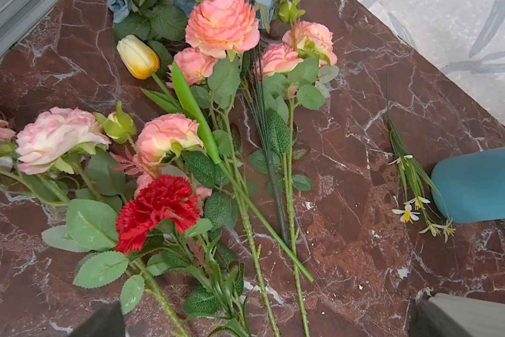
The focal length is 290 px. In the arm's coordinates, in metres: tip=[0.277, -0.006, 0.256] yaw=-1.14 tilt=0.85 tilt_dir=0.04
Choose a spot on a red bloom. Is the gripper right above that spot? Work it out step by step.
Red bloom: pixel (165, 200)
Where the gripper would land: (175, 270)
Gap right in the image ≈ -0.023 m
Gap up in the image ≈ 0.055 m
Image right, in the arm's axes = (cos(yaw), sin(yaw)) = (cos(-1.14), sin(-1.14)) = (0.418, -0.909)
Image up, in the arm's axes = (-sin(yaw), cos(yaw)) = (0.909, 0.418)
Move = gap right · image right + gap up · image up = -0.023 · (0.418, -0.909) + 0.055 · (0.909, 0.418) = (0.040, 0.044) m
Target = tip + move = (0.277, -0.006) + (0.040, 0.044) = (0.317, 0.038) m
Distance to move = √(0.040² + 0.044²) = 0.059 m
Lined up (within 0.02 m)? 0.059 ≥ 0.02, so no
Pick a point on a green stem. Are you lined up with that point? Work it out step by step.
Green stem: pixel (154, 287)
Where the gripper would land: (175, 270)
Gap right in the image ≈ -0.021 m
Gap up in the image ≈ -0.012 m
Image right, in the arm's axes = (cos(yaw), sin(yaw)) = (cos(-1.14), sin(-1.14)) = (0.418, -0.909)
Image up, in the arm's axes = (-sin(yaw), cos(yaw)) = (0.909, 0.418)
Move = gap right · image right + gap up · image up = -0.021 · (0.418, -0.909) + (-0.012) · (0.909, 0.418) = (-0.020, 0.014) m
Target = tip + move = (0.277, -0.006) + (-0.020, 0.014) = (0.257, 0.008) m
Distance to move = √((-0.020)² + 0.014²) = 0.024 m
Lined up (within 0.02 m)? 0.024 ≥ 0.02, so no
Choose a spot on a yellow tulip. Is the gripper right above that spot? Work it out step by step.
Yellow tulip: pixel (139, 58)
Where the gripper would land: (175, 270)
Gap right in the image ≈ -0.058 m
Gap up in the image ≈ 0.199 m
Image right, in the arm's axes = (cos(yaw), sin(yaw)) = (cos(-1.14), sin(-1.14)) = (0.418, -0.909)
Image up, in the arm's axes = (-sin(yaw), cos(yaw)) = (0.909, 0.418)
Move = gap right · image right + gap up · image up = -0.058 · (0.418, -0.909) + 0.199 · (0.909, 0.418) = (0.157, 0.136) m
Target = tip + move = (0.277, -0.006) + (0.157, 0.136) = (0.434, 0.130) m
Distance to move = √(0.157² + 0.136²) = 0.208 m
Lined up (within 0.02 m)? 0.208 ≥ 0.02, so no
